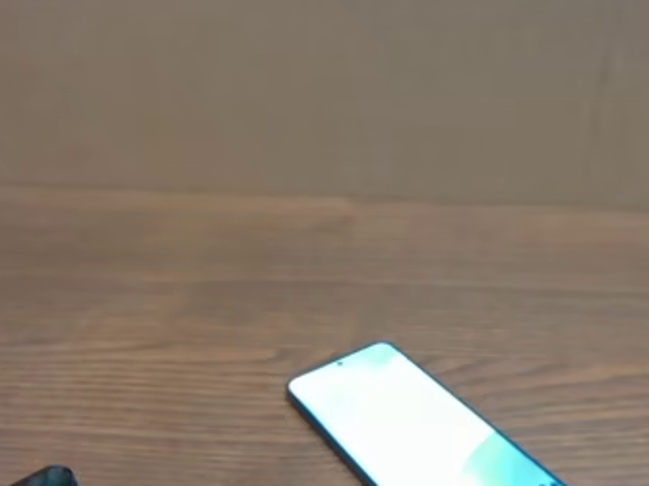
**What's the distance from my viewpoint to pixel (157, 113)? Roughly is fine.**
61 cm from the camera.

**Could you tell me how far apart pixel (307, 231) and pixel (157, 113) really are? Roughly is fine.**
I get 18 cm.

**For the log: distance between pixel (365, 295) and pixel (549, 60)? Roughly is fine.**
It's about 27 cm.

